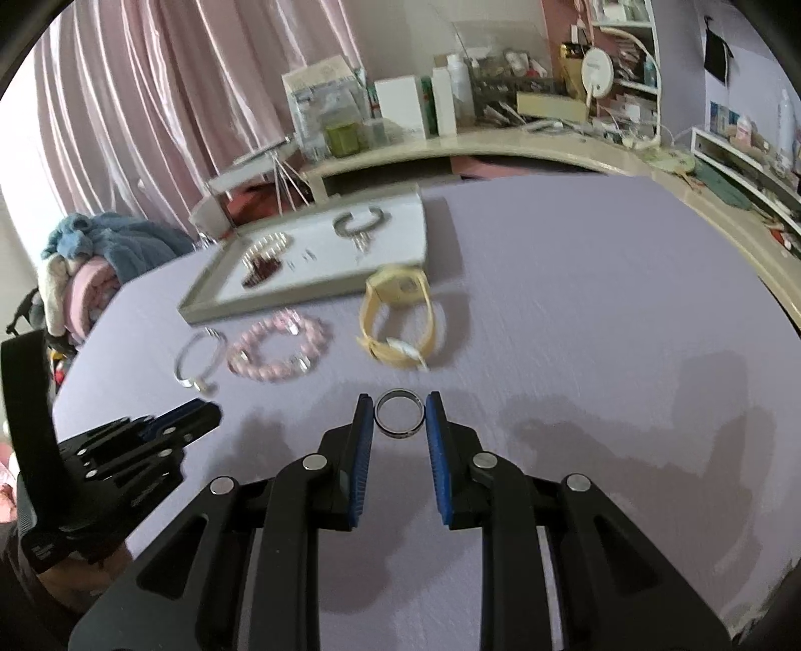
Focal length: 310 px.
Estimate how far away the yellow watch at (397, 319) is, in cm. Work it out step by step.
Real size: about 7.6 cm
Edges: (394, 366), (402, 266)
Size in pixels = sqrt((402 - 394)^2 + (366 - 266)^2) = 100 px
Depth = focal length * real size / size in pixels = 310 * 7.6 / 100 = 23.6 cm
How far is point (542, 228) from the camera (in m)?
0.306
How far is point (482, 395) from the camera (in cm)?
19.0
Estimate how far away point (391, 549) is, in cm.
13.5
